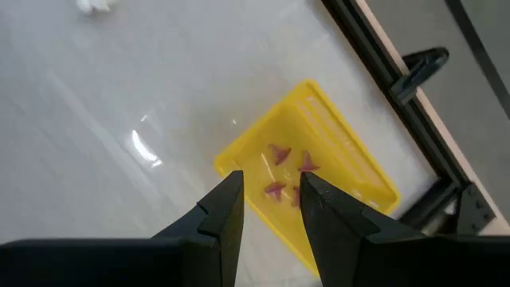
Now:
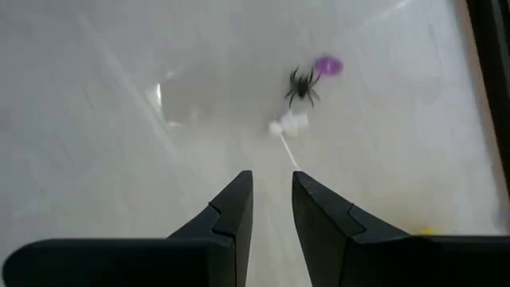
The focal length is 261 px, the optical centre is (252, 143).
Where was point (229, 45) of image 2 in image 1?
out of view
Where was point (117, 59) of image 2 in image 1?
out of view
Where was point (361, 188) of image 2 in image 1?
[200, 65]
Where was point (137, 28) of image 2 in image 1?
out of view
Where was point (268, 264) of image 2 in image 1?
[122, 161]
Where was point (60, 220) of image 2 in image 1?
out of view
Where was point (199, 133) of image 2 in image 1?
[12, 20]
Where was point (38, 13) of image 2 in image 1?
out of view
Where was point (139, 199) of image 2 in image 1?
out of view
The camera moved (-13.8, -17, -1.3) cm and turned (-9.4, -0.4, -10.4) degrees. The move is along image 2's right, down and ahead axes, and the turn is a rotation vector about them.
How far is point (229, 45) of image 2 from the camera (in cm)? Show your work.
In image 1: out of view, so can't triangulate
Depth by eye ~ 20.0 cm
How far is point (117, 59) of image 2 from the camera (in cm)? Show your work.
In image 1: out of view, so can't triangulate
Depth by eye ~ 19.2 cm
